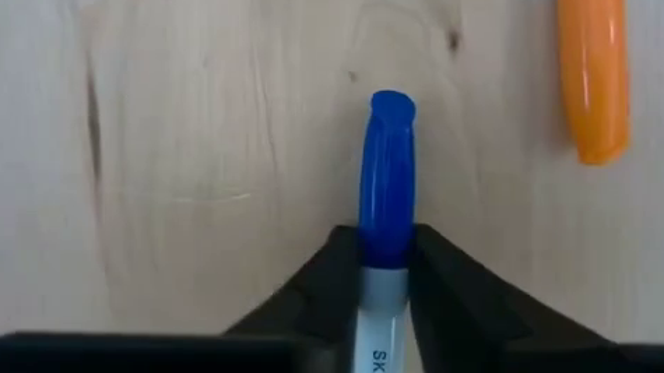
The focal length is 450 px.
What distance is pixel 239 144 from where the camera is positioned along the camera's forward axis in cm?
9.0

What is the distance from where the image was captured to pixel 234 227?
0.303 ft

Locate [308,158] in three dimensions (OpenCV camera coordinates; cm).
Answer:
(-0.5, -0.6, 8.9)

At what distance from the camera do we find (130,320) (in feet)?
0.320

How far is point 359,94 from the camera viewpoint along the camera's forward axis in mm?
90

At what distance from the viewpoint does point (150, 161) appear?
3.58 inches

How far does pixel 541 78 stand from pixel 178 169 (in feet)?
0.248

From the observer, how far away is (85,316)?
9.8 centimetres

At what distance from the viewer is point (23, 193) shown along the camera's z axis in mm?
92

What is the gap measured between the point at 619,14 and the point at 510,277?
53 mm

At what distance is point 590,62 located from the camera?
0.080 m

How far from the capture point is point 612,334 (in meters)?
0.094

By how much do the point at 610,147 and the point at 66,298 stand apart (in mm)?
113

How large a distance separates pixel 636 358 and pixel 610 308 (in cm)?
6.9

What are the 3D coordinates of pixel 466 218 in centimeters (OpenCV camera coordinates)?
(2.8, 0.7, 9.3)

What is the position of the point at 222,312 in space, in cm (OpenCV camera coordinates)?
(-2.3, 2.6, 9.6)

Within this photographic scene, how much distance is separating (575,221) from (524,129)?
21mm
